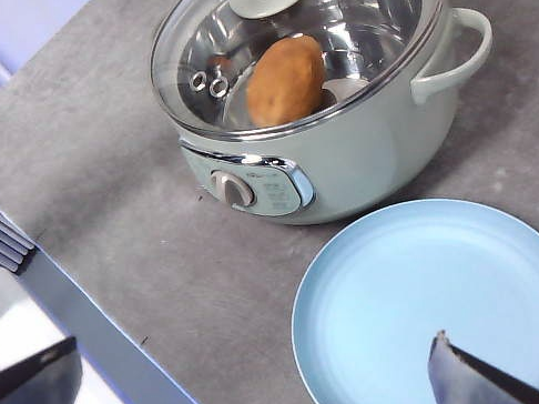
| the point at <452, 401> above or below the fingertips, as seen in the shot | below |
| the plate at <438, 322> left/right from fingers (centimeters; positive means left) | -14 |
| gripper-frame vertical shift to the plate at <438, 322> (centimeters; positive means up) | -11 |
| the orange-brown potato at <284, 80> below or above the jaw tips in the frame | above |
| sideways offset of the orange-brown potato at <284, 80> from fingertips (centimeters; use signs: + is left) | -2 |
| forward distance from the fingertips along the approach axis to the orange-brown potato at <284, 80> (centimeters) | 32 |
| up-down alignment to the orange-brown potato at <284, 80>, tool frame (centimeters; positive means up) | +6 |
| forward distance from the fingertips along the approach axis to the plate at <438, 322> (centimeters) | 22 |
